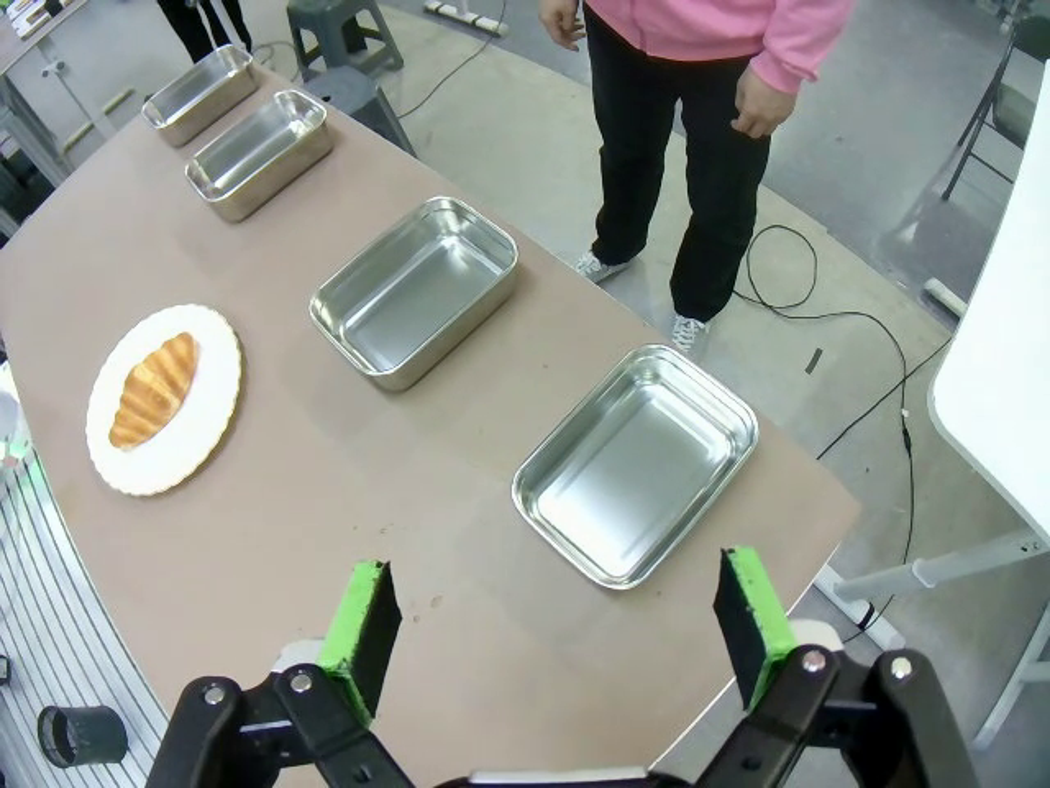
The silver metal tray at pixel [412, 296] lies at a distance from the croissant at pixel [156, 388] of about 11.3 inches.
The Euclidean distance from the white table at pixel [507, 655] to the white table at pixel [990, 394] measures 21.9 inches.
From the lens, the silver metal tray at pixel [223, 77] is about 31.3 inches away.
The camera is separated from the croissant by 20.8 inches.
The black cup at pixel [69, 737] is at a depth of 18.1 inches.
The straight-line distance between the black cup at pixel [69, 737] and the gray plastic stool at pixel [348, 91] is 62.3 inches.
